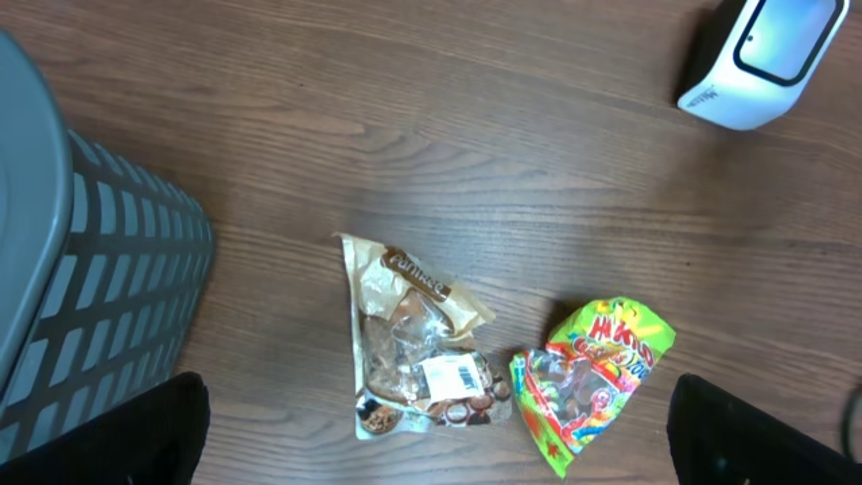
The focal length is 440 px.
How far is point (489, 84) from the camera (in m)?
0.438
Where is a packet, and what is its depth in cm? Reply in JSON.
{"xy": [579, 377], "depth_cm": 40.0}
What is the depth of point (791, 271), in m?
0.467
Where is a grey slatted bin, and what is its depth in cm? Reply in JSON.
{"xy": [105, 233], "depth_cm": 21.0}
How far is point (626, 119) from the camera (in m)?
0.452
